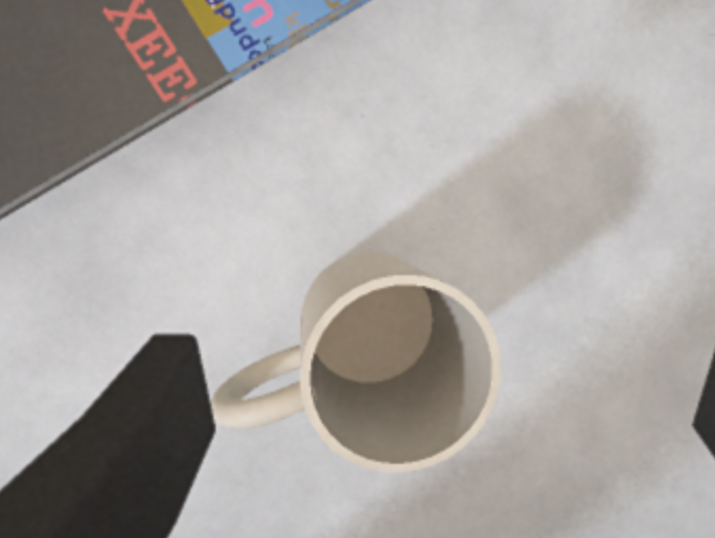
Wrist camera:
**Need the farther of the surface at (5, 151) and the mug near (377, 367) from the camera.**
the mug near (377, 367)

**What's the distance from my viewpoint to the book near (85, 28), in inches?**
9.1 inches

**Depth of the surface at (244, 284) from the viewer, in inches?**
10.4 inches

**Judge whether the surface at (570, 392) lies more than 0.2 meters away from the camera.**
yes

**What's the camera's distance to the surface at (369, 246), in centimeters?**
26.7 centimeters

